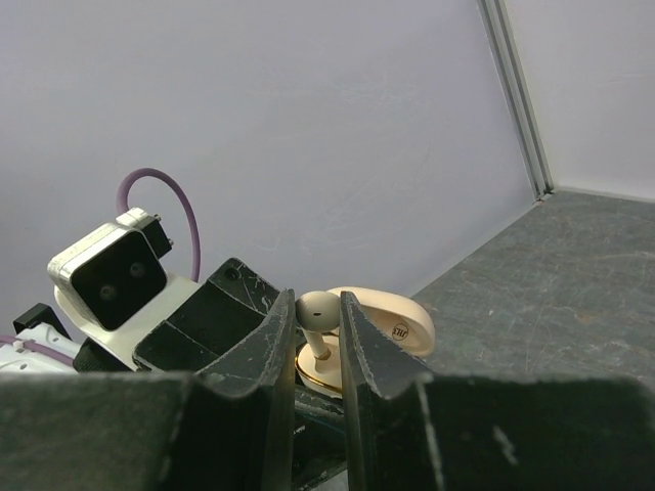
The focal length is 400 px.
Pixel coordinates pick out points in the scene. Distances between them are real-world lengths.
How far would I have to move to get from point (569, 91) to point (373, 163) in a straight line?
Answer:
Approximately 36.6 centimetres.
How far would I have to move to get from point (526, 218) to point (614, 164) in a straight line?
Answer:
Approximately 16.8 centimetres.
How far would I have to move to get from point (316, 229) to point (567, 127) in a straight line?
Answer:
Approximately 50.6 centimetres.
